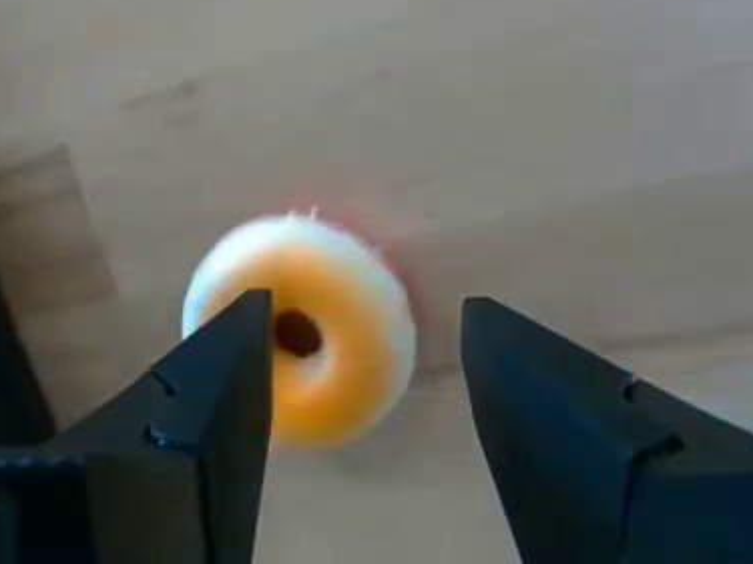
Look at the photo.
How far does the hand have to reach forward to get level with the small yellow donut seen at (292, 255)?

Approx. 2.0 cm.

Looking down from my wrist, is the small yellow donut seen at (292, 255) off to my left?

yep

